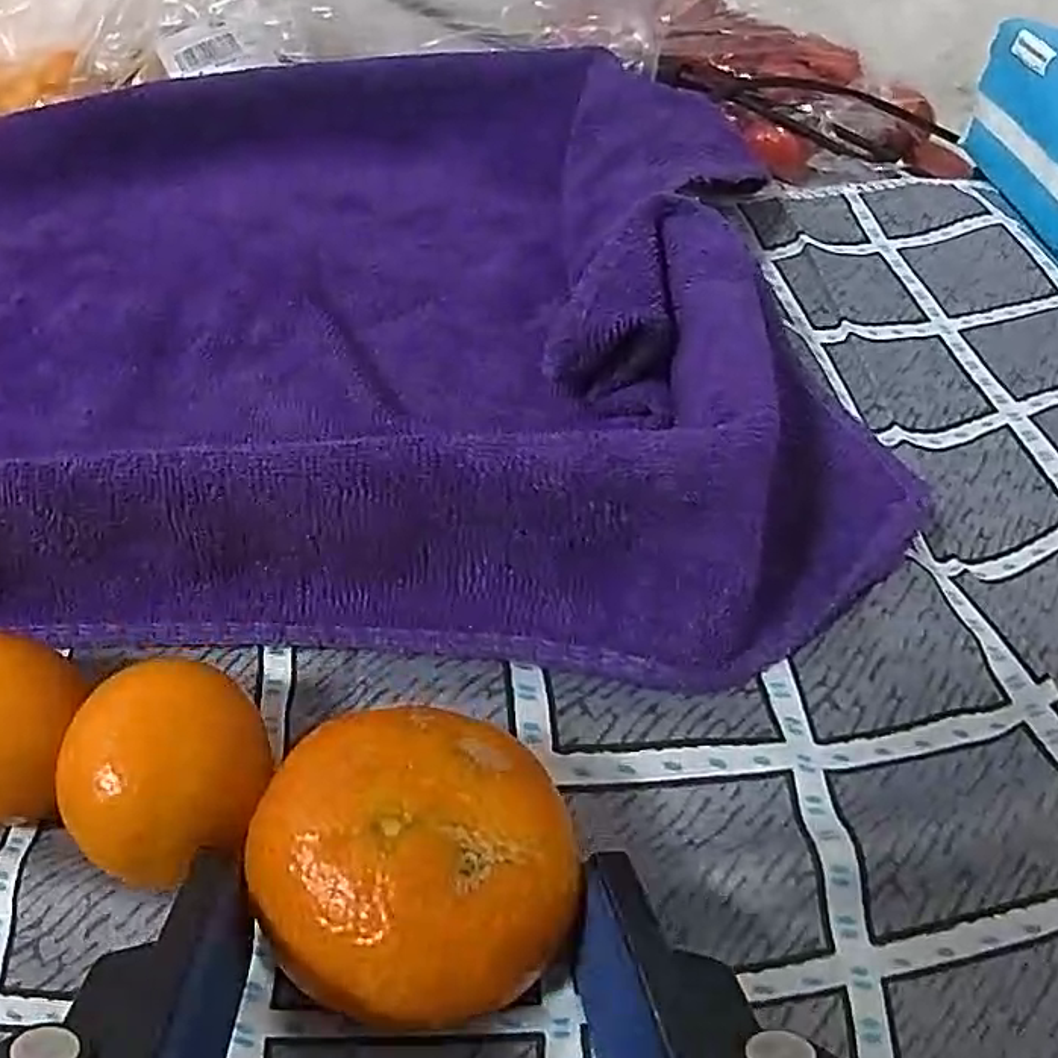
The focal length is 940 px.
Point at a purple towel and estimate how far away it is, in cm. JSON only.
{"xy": [373, 349], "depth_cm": 20.9}
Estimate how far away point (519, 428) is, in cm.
18.6
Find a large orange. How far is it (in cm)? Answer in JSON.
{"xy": [414, 849], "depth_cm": 10.1}
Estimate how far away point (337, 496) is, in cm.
14.0
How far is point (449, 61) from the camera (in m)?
0.260
